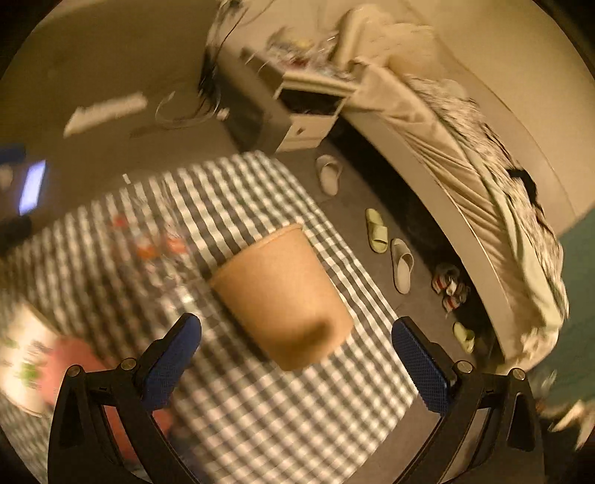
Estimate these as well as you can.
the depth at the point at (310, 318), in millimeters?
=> Roughly 139 millimeters.
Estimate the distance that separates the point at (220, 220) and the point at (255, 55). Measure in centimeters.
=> Approximately 92.4 centimeters.
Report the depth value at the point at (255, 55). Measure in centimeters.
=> Roughly 69.7 centimeters from the viewpoint.
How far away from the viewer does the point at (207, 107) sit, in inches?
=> I'd say 24.5 inches.
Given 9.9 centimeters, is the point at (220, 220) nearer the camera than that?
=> nope
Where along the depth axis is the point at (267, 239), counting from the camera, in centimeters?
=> I'd say 14.0 centimeters.
